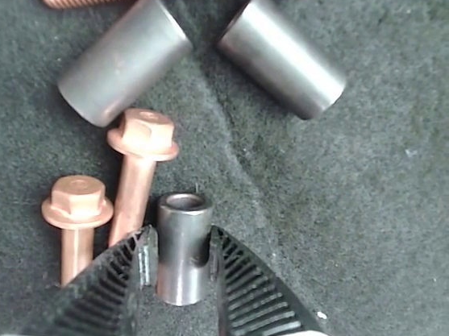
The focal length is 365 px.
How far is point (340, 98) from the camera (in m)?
0.12
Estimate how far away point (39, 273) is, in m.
0.14
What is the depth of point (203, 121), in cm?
12.3
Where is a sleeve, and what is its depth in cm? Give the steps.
Position in the image: (185, 255)
Endpoints: (179, 306), (186, 193)
Size in the image = √((186 − 179)² + (306 − 193)²) = 113 px
Actual size ≈ 3.9 cm
Distance from the camera = focal length × actual size / size in the image = 365 × 3.9 / 113 = 12.6 cm
